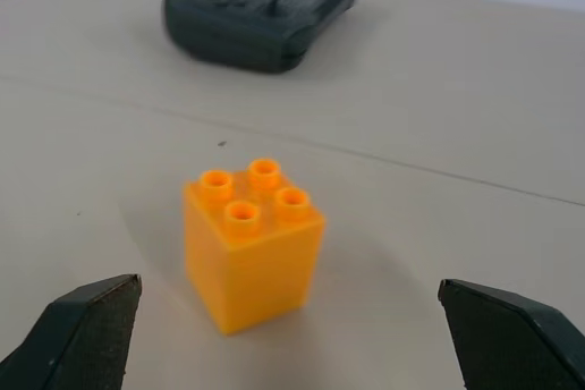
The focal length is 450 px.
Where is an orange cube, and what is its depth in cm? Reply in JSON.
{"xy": [254, 227], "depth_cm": 12.7}
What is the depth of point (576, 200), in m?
0.21
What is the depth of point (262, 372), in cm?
13.2
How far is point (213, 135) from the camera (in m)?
0.23
